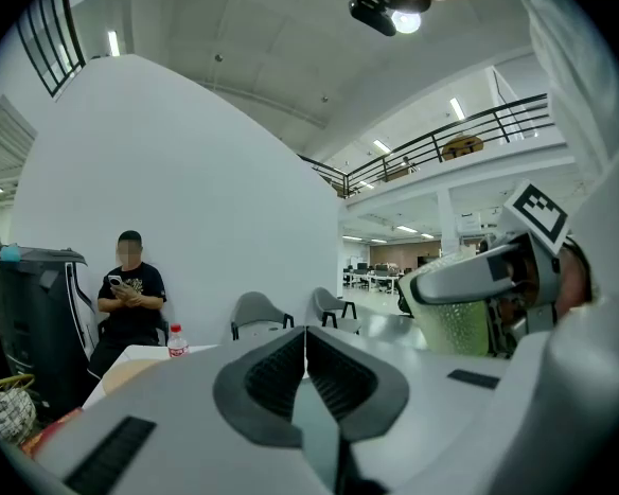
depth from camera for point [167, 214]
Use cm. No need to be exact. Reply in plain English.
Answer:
From the viewpoint of this photo, point [167, 214] is 101 centimetres away.
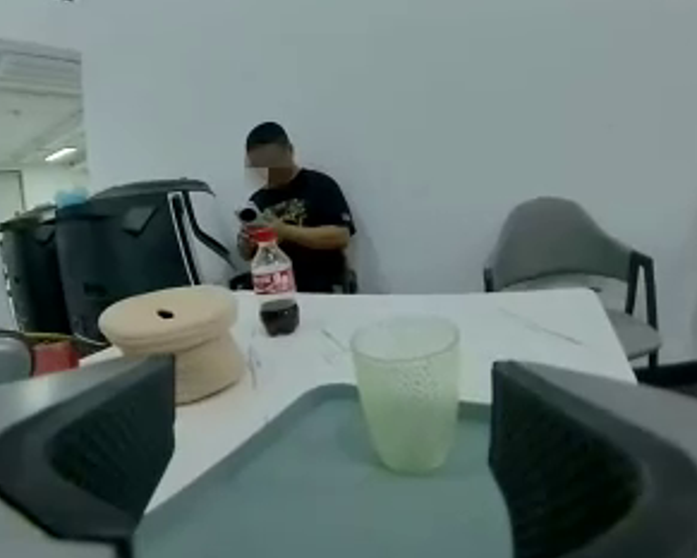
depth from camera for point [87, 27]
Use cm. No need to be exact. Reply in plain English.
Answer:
From the viewpoint of this photo, point [87, 27] is 188 centimetres away.
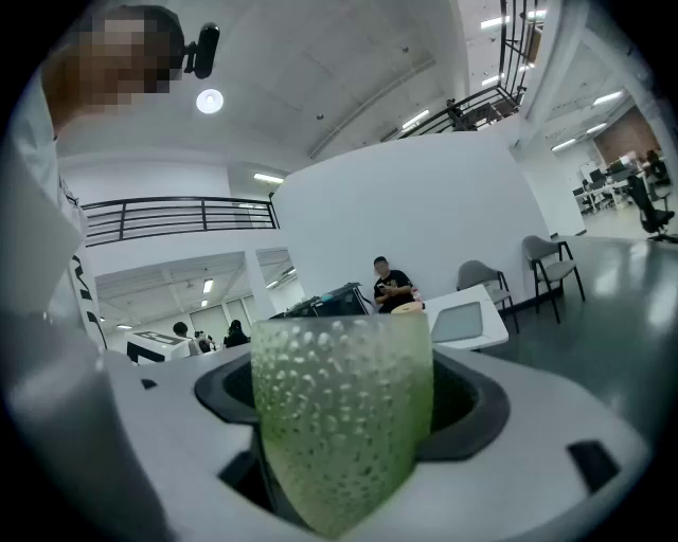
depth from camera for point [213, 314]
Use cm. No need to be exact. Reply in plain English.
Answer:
From the viewpoint of this photo, point [213, 314] is 570 centimetres away.
